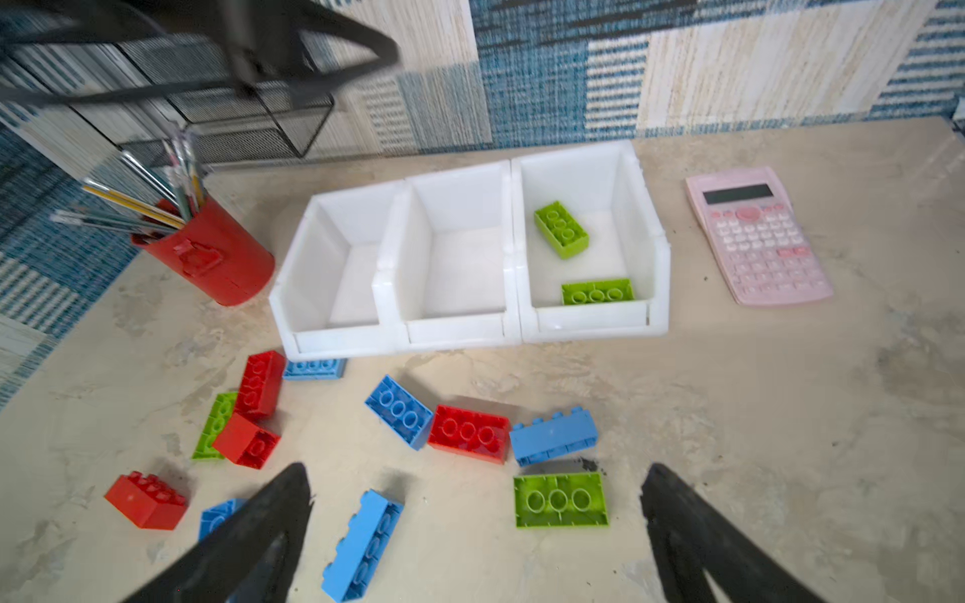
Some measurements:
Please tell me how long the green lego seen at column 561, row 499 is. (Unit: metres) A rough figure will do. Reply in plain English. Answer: The physical length of the green lego seen at column 561, row 499 comes to roughly 0.06 m.
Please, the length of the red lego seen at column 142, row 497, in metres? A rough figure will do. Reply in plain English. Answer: The longest side of the red lego seen at column 142, row 497 is approximately 0.07 m.
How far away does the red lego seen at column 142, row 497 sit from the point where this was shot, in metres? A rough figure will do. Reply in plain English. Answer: The red lego seen at column 142, row 497 is at a depth of 0.30 m.
